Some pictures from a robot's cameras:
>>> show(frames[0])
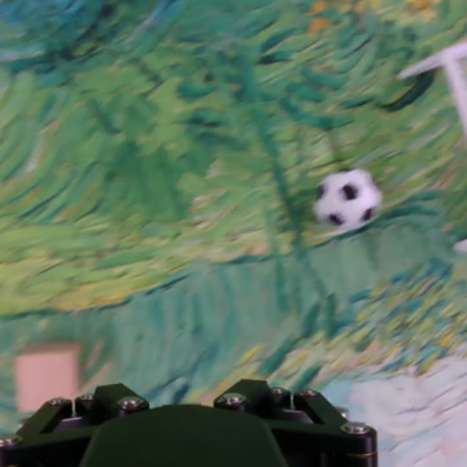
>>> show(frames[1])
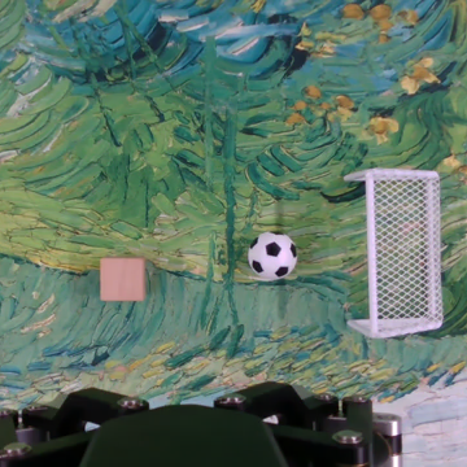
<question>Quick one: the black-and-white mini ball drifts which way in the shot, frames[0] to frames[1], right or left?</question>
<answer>left</answer>
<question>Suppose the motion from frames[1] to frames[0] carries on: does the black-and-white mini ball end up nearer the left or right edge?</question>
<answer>right</answer>
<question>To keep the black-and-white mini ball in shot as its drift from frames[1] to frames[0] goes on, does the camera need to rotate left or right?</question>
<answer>right</answer>
